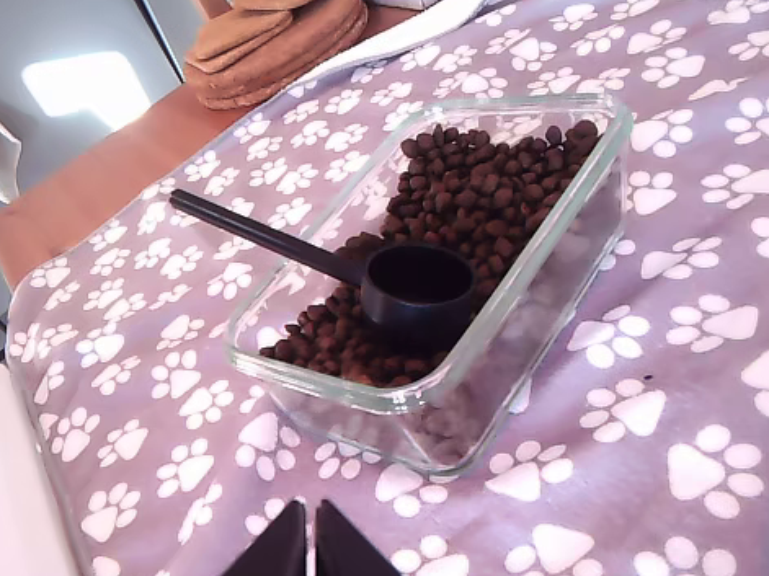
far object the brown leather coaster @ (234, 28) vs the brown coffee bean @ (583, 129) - The brown leather coaster
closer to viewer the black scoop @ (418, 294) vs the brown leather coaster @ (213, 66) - The black scoop
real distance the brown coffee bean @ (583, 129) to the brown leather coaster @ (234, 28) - 45.3 cm
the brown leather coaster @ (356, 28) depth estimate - 67.8 cm
